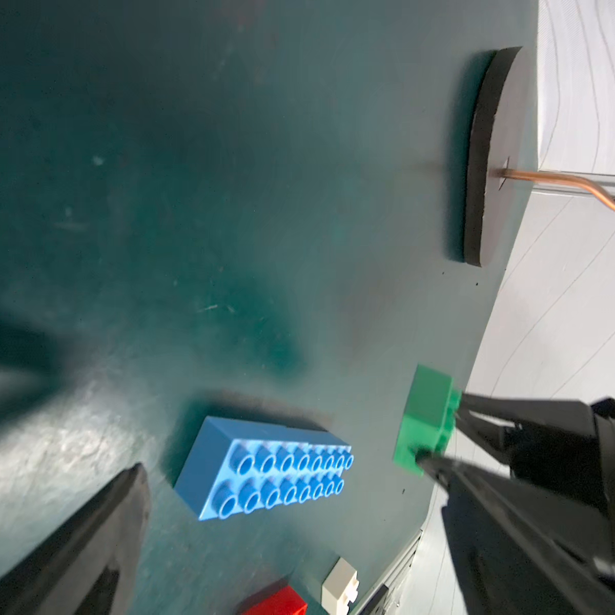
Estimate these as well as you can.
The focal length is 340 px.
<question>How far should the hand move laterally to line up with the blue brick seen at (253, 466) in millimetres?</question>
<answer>Left: 19 mm.</answer>
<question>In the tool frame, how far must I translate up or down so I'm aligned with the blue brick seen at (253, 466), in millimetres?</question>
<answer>Down: 37 mm.</answer>
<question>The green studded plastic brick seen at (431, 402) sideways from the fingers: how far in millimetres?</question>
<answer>Right: 66 mm.</answer>
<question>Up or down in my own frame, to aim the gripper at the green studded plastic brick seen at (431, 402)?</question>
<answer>Down.</answer>
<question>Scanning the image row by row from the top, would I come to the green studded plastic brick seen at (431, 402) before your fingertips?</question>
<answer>Yes.</answer>
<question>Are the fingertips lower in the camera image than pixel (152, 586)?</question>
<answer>No.</answer>
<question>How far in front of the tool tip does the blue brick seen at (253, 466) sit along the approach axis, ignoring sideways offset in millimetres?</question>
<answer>Roughly 38 mm.</answer>
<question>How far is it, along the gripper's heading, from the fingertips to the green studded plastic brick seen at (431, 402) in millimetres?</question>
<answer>Roughly 70 mm.</answer>
